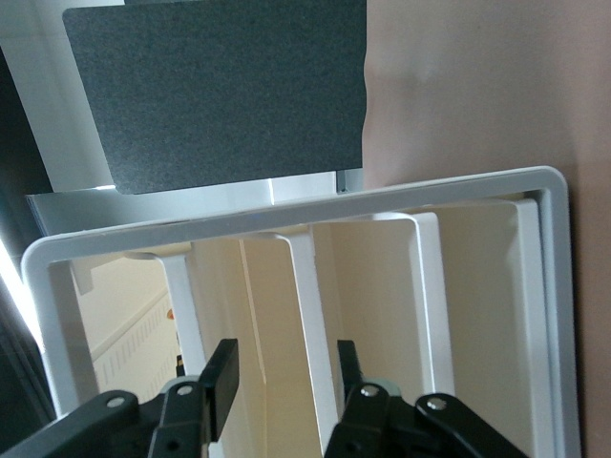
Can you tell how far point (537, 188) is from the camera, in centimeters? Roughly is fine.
20 cm.
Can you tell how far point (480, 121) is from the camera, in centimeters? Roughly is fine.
29 cm.
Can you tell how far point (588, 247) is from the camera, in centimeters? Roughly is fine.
21 cm.
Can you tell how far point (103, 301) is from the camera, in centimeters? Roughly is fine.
23 cm.
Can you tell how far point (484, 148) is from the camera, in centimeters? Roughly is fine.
29 cm.
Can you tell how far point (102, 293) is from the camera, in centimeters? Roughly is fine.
23 cm.
